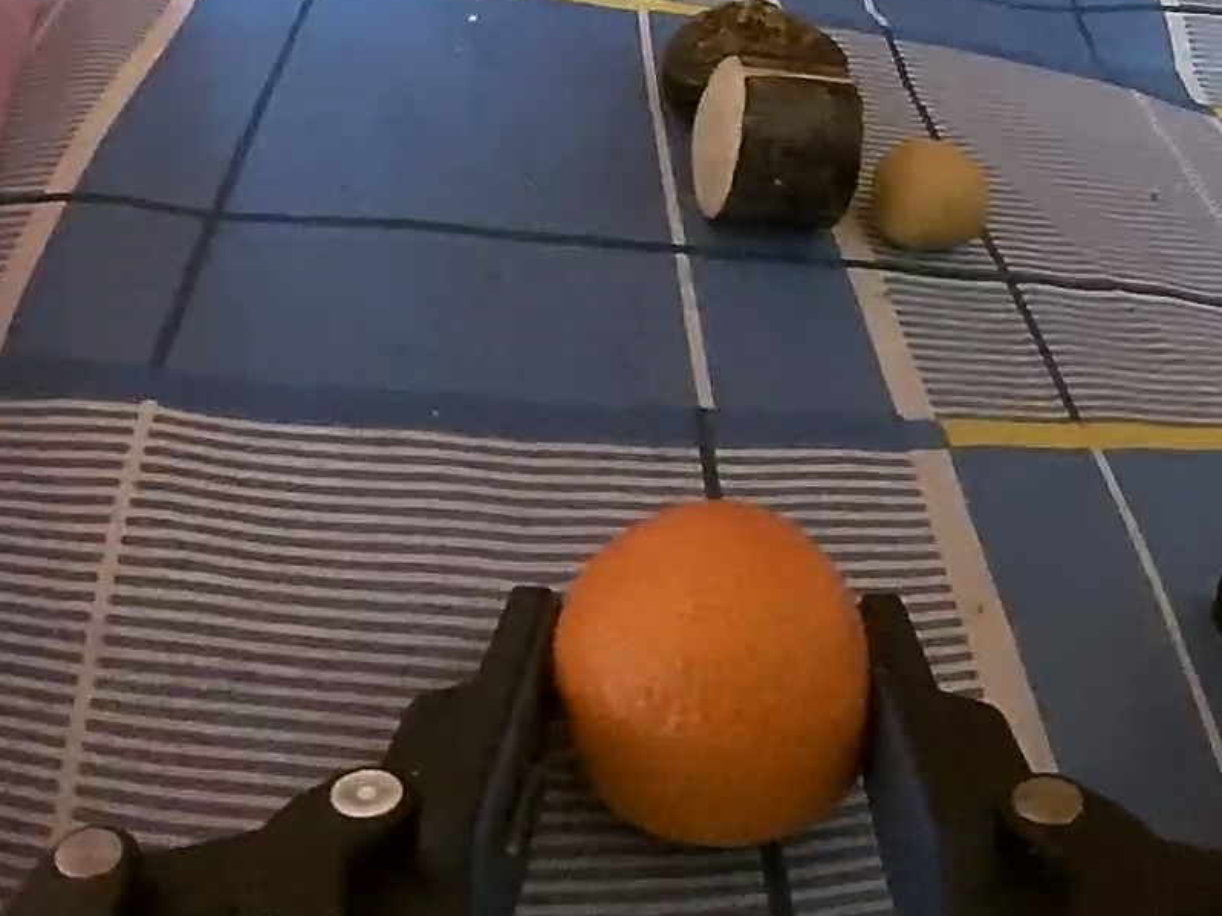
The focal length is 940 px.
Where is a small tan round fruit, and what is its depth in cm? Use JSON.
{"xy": [932, 196], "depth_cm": 19.9}
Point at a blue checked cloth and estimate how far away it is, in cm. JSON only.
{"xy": [404, 162], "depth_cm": 19.3}
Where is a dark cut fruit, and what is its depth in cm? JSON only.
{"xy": [779, 139], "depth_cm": 18.0}
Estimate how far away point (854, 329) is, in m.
0.187
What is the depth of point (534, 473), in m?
0.147
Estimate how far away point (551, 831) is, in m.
0.108
